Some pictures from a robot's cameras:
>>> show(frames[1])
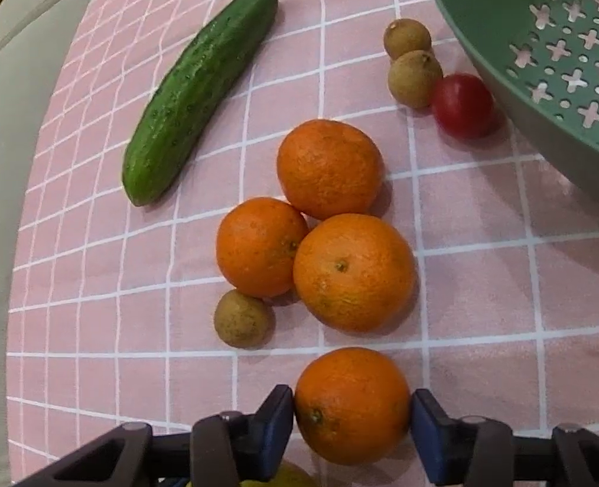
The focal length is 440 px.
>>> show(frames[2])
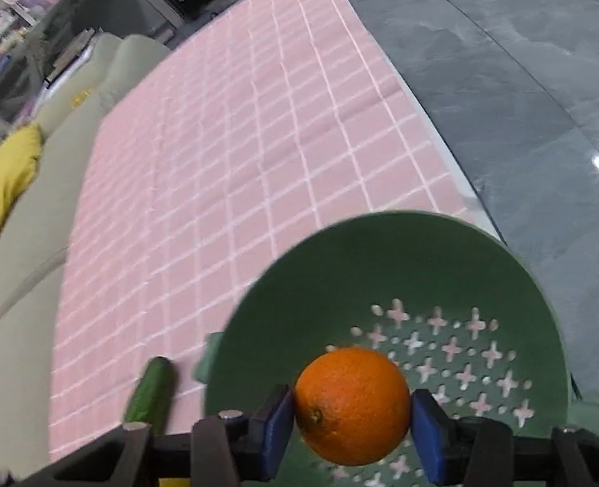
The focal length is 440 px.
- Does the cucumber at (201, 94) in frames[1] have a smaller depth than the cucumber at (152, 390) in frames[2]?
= Yes
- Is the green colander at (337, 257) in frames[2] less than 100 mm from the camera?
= No
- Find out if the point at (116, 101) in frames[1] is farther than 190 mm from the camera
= Yes
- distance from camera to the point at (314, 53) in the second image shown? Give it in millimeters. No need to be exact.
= 526
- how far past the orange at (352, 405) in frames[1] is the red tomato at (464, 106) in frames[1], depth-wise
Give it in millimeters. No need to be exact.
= 49
